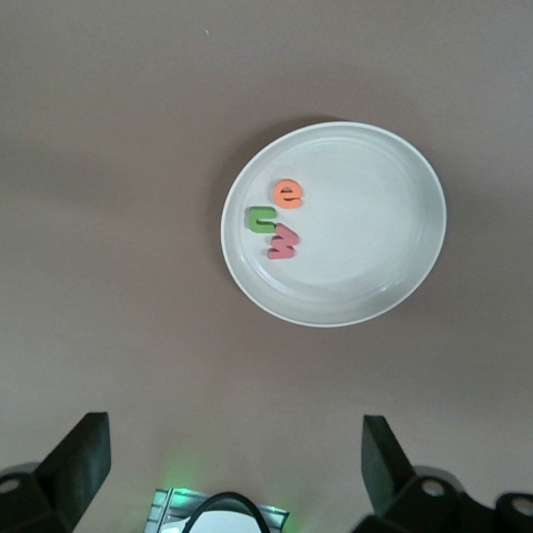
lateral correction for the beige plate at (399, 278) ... right
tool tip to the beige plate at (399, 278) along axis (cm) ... 25.3
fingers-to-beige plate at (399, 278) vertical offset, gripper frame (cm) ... 2.1 up
